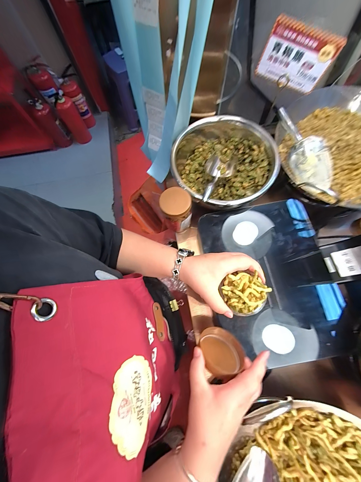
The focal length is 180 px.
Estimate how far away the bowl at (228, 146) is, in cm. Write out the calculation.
Opposite edges: (170, 162), (280, 162)
Physical span ~ 32.4 cm
Span in the image = 280 - 170 = 110 px
Depth = focal length * physical span / span in the image = 180 * 32.4 / 110 = 53.0 cm
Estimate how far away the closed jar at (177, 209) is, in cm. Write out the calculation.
Opposite edges: (177, 186), (177, 232)
Physical span ~ 12.5 cm
Span in the image = 232 - 186 = 46 px
Depth = focal length * physical span / span in the image = 180 * 12.5 / 46 = 48.9 cm
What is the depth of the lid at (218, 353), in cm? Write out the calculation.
Opposite edges: (221, 328), (221, 380)
Physical span ~ 9.1 cm
Span in the image = 380 - 328 = 52 px
Depth = focal length * physical span / span in the image = 180 * 9.1 / 52 = 31.5 cm
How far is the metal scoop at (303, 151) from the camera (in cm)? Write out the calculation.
Opposite edges: (280, 108), (334, 196)
Physical span ~ 27.3 cm
Span in the image = sqrt((334 - 280)**2 + (196 - 108)**2) = 103 px
Depth = focal length * physical span / span in the image = 180 * 27.3 / 103 = 47.7 cm
